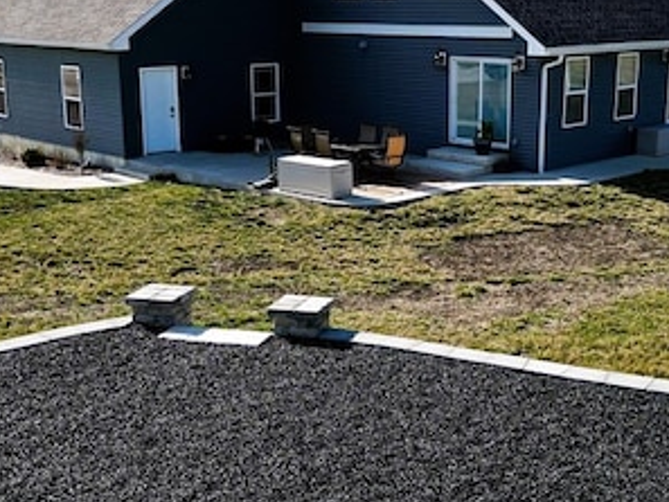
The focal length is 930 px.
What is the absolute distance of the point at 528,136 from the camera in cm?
1977

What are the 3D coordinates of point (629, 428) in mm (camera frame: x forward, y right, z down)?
(7437, 2397, 1445)

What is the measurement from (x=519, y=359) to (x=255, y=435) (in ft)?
9.17

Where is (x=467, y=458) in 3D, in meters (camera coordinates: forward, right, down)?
(7.12, 1.02, 1.59)

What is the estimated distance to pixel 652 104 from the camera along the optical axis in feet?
73.3

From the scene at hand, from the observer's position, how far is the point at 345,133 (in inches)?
929

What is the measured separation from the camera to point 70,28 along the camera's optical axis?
22.8m

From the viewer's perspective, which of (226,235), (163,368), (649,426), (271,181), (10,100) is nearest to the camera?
(649,426)

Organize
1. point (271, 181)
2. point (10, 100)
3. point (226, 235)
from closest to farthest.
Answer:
point (226, 235) < point (271, 181) < point (10, 100)

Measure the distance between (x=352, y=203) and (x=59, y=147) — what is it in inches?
387

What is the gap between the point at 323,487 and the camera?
679 centimetres

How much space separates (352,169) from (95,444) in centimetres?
1131

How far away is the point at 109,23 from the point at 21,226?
727 centimetres

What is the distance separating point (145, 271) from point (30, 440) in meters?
5.65

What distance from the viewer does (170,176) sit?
19713mm

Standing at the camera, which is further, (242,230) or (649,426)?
(242,230)

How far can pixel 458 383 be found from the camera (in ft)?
27.7

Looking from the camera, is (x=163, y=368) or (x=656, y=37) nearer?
(x=163, y=368)

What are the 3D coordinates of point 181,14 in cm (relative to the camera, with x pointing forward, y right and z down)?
(2209, -356, -554)

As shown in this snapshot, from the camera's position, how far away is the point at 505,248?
14180 mm

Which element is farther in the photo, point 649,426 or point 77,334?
point 77,334

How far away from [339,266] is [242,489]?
6709 millimetres

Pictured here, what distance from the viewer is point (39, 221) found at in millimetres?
16623
